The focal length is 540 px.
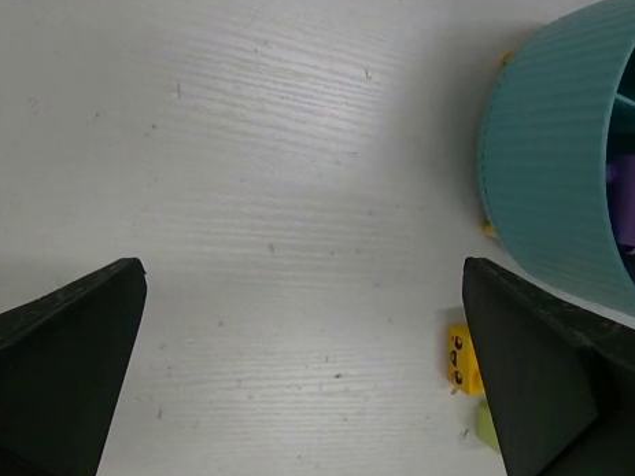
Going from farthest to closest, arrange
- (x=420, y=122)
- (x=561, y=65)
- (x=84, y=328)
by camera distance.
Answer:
(x=420, y=122) → (x=561, y=65) → (x=84, y=328)

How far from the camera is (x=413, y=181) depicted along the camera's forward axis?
26.7 cm

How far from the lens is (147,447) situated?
240 mm

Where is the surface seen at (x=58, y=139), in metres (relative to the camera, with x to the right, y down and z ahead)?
(-0.103, -0.039, 0.210)

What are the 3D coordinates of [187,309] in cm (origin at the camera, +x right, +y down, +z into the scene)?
(-5.7, 3.1, 23.7)

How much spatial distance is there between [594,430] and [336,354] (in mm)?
191

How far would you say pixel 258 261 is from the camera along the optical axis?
24.5 cm

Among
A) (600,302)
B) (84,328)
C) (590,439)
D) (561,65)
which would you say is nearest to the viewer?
(590,439)

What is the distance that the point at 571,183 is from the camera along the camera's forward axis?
19.9 centimetres

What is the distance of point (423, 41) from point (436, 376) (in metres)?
0.173

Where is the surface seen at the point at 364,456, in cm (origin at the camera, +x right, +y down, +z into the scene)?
(2.4, 11.2, 28.0)

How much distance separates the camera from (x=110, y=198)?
8.66 inches

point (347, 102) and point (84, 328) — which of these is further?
point (347, 102)

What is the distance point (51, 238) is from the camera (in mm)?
215

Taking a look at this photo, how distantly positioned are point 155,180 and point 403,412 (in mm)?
172

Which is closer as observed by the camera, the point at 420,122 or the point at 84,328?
the point at 84,328

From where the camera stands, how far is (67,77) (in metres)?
0.208

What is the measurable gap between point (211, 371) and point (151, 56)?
13.9 centimetres

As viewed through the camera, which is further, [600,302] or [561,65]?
[600,302]

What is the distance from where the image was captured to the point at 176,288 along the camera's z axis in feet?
0.769

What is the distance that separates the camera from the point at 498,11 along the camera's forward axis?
270 millimetres

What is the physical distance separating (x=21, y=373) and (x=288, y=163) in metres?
0.166

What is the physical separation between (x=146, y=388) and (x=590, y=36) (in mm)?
233
